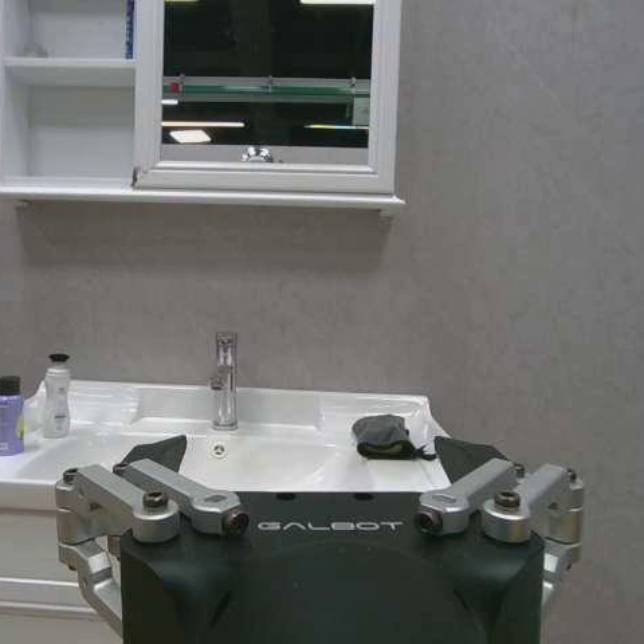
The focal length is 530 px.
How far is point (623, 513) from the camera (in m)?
1.073
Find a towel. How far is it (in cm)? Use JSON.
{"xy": [385, 436], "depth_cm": 88.2}
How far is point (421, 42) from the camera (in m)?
1.033
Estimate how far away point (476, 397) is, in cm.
107.5
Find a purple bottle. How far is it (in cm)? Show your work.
Location: (7, 416)
Edge pixels: (8, 376), (8, 455)
Size in pixels = 455 − 376 = 79 px
Actual size ≈ 12.7 cm
Distance from the camera = focal length × actual size / size in pixels = 530 × 12.7 / 79 = 85.2 cm
